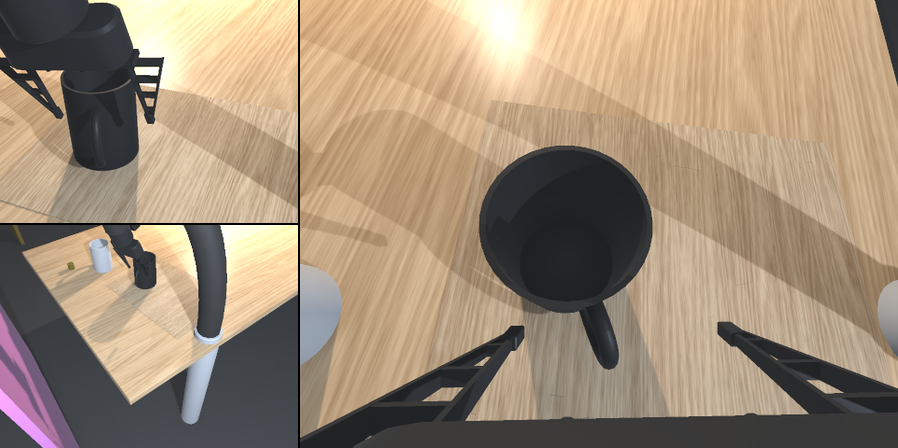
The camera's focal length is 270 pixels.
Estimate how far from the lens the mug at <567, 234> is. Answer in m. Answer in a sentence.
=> Seen from the camera, the mug at <567, 234> lies at a depth of 0.244 metres.
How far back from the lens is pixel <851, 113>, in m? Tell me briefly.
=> The picture puts pixel <851, 113> at a depth of 0.345 metres.
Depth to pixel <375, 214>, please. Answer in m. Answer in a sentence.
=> From where the picture was taken, pixel <375, 214> is about 0.235 metres away.
